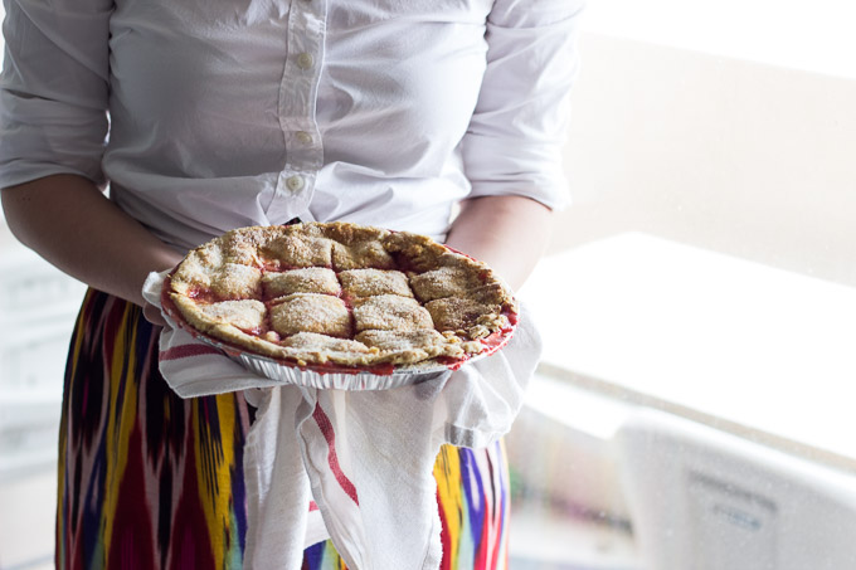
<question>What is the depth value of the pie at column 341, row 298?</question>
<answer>105.0 centimeters</answer>
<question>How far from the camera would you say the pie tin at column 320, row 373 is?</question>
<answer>92.0 centimeters</answer>
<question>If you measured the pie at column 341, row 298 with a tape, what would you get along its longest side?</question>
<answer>24.4 centimeters</answer>
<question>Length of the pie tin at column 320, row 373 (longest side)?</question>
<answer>21.6 centimeters</answer>
